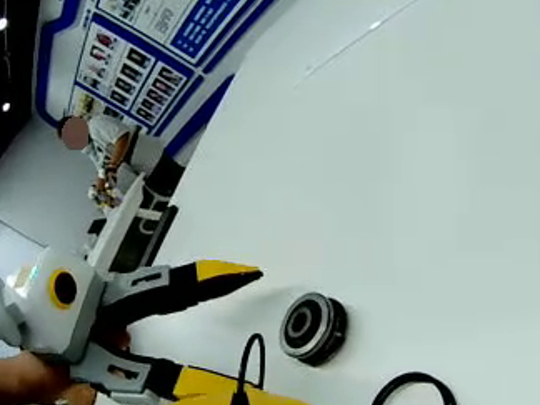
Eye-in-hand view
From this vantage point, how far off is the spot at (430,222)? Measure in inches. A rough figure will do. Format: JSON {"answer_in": 7}
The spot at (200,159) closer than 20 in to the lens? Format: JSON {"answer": false}
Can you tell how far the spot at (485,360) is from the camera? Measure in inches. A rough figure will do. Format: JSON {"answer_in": 5}
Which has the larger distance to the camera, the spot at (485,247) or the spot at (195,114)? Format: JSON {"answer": "spot at (195,114)"}
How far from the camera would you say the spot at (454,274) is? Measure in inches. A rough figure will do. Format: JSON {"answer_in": 6}
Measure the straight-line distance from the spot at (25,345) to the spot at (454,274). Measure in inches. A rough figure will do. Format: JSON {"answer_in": 11}
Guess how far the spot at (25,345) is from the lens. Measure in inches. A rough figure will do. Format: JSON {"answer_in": 7}
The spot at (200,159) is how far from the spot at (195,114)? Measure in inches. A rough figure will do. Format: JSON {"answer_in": 103}
